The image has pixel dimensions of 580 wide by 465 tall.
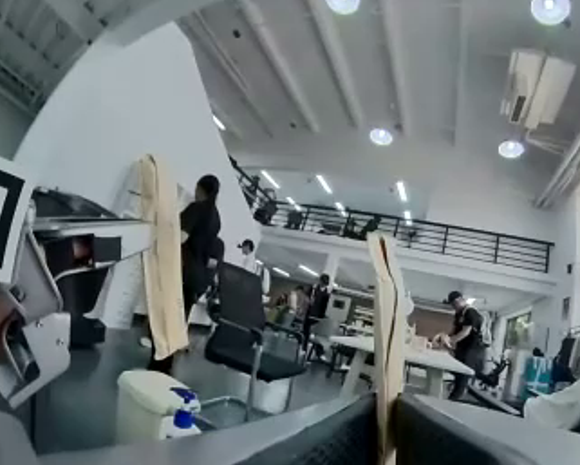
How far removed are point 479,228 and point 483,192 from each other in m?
0.840

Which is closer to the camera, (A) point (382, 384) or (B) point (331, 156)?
(A) point (382, 384)

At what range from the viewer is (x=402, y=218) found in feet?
18.570

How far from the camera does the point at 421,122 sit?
207.52 inches

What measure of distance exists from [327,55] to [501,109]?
11.063ft

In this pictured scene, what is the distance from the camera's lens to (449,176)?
203.56 inches

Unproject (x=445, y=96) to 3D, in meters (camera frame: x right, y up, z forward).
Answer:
(2.788, 2.754, 4.457)

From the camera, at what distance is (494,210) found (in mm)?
4575

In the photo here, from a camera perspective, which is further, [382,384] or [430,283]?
[430,283]

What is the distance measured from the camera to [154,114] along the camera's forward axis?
10.797 ft

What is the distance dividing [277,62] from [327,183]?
290.3 centimetres

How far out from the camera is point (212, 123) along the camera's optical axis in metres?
4.256

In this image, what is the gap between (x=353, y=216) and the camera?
635.9cm

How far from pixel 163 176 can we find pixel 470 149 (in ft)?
21.372

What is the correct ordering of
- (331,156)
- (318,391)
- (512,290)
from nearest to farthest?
1. (318,391)
2. (512,290)
3. (331,156)

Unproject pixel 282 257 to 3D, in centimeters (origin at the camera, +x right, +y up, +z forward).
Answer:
(-19.0, -62.2, 696.3)

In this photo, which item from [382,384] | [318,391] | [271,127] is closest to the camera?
[382,384]

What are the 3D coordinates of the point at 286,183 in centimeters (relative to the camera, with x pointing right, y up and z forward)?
(-11.4, 125.4, 726.9)

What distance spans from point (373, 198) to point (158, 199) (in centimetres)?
629.1

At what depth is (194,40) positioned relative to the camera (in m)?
5.453

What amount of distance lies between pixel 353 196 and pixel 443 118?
271.0cm

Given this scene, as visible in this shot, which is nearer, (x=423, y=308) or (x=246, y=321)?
(x=246, y=321)

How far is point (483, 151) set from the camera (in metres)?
4.889
